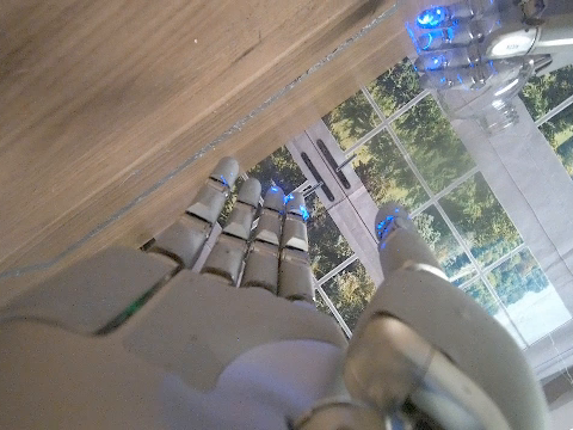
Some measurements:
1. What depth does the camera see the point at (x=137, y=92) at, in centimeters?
Its depth is about 20.6 cm.
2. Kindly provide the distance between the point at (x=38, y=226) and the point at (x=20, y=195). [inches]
Roughly 3.0 in.
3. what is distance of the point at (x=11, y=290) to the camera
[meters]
That's 0.398 m.
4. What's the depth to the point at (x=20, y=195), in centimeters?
It's roughly 23.1 cm from the lens.
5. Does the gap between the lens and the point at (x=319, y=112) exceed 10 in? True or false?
true
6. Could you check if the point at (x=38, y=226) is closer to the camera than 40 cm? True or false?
true
